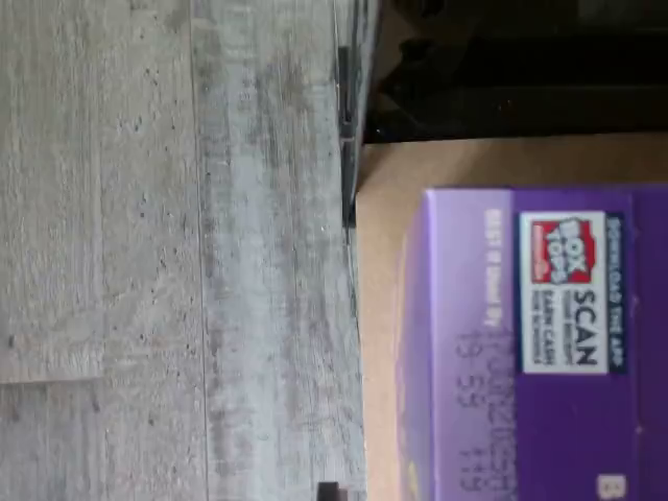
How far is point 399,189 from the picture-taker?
11.91 inches

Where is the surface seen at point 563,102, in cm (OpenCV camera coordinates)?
(8.9, -6.4, 25.5)

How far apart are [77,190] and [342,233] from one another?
0.158 metres

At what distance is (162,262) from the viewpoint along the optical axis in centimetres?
37.1

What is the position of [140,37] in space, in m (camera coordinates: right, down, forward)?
(-0.121, -0.134, 0.379)

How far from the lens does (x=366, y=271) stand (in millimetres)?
301

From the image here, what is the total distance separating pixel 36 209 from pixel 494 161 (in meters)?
0.262

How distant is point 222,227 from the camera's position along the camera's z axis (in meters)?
0.373

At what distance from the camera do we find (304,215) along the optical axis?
37.5 centimetres

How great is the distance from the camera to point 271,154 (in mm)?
377

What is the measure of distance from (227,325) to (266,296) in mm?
28

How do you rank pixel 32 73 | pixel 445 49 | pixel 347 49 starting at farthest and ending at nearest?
pixel 32 73, pixel 347 49, pixel 445 49

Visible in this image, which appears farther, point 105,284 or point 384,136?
point 105,284

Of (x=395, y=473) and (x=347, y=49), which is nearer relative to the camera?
(x=395, y=473)

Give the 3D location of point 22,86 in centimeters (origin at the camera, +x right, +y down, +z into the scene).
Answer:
(-19.0, -10.4, 37.6)

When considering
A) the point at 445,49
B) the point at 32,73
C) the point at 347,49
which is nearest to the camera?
the point at 445,49

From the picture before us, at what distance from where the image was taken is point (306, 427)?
0.366 m

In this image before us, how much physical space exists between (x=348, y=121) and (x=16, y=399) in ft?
0.811

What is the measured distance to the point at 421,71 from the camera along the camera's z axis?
22.8cm

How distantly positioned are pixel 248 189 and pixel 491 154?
5.77 inches

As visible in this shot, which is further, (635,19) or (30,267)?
(30,267)

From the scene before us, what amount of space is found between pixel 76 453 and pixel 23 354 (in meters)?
0.065

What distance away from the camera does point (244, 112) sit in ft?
1.241
